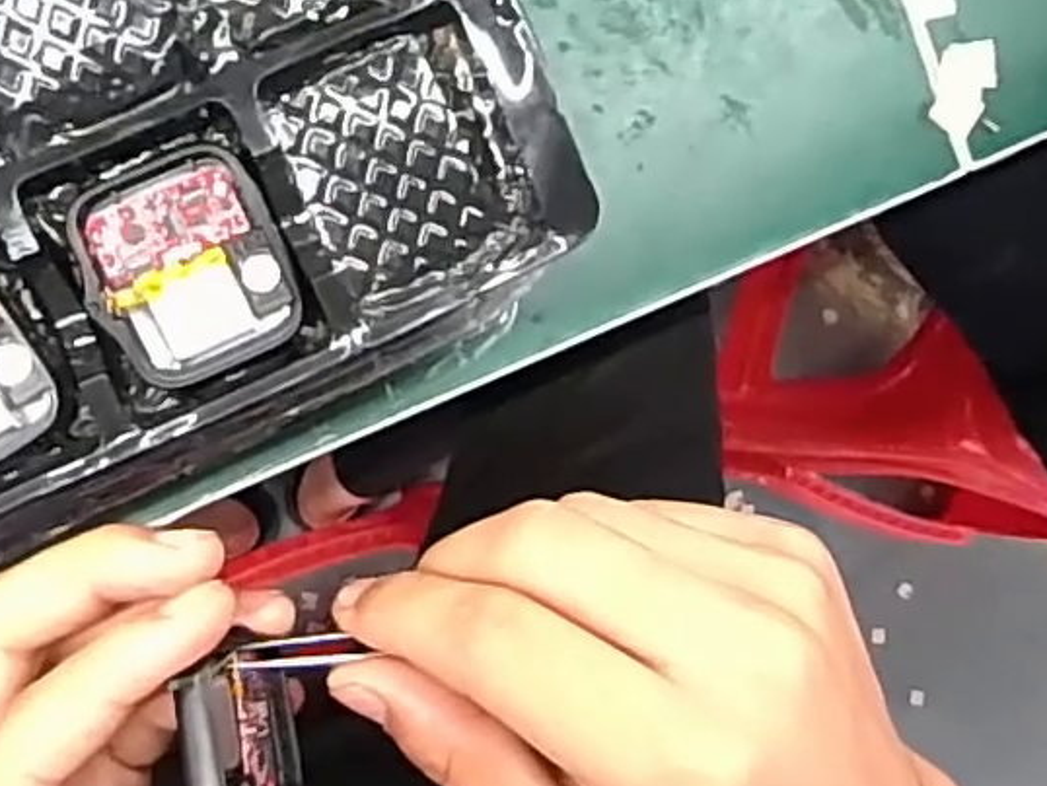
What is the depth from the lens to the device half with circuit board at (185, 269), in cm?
21.9
